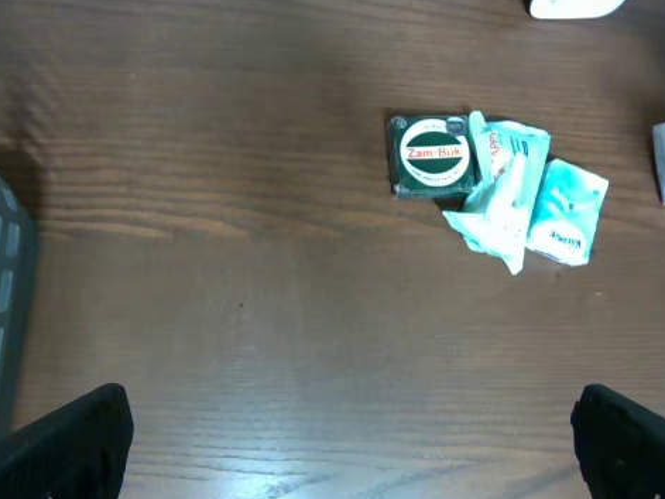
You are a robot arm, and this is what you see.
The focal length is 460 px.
The range from the camera to the point at (607, 54) is 41.4 centimeters.
The distance of the point at (421, 392) from the point at (623, 242) is about 21.9 centimeters.
The estimated depth of the point at (95, 175) from the camera is 36.5 centimeters.
